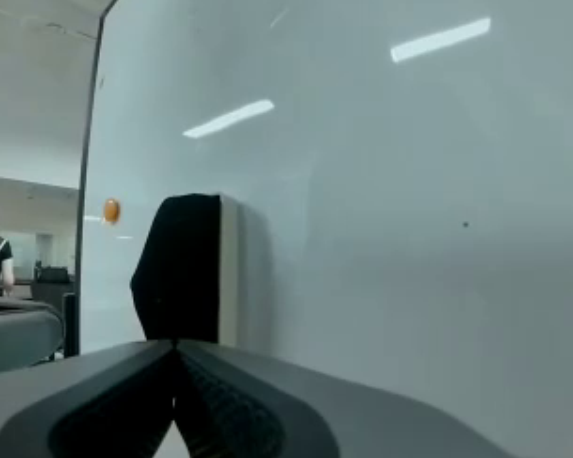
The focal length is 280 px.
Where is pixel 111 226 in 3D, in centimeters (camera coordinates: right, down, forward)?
(-20.7, 0.0, 29.6)

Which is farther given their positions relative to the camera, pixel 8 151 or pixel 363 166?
pixel 8 151

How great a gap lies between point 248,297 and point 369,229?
8.8cm

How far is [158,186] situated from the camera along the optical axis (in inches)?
9.91

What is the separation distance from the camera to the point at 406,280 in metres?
0.146

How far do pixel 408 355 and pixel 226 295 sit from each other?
0.115 meters

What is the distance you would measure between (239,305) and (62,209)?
4.843 metres

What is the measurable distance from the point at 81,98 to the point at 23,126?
0.886m

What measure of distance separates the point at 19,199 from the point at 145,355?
4900 mm

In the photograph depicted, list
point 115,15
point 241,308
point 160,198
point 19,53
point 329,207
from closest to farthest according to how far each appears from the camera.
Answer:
point 329,207
point 241,308
point 160,198
point 115,15
point 19,53

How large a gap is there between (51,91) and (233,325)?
406.2cm

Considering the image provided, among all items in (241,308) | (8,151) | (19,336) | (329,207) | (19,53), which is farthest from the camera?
(8,151)

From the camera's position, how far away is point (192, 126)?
0.231 meters

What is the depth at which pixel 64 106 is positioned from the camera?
265.4 centimetres

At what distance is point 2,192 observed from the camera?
2.762 meters

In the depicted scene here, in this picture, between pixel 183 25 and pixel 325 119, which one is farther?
pixel 183 25

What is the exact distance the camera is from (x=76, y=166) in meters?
3.020

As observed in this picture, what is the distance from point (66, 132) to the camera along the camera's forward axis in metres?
2.786

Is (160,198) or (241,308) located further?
(160,198)

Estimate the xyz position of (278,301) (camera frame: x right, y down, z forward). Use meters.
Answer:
(-0.004, 0.045, 0.180)

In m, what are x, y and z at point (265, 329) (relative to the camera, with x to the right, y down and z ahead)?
(-0.011, 0.064, 0.182)

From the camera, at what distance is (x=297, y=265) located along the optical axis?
17.5 cm

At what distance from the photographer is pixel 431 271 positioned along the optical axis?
14.0cm
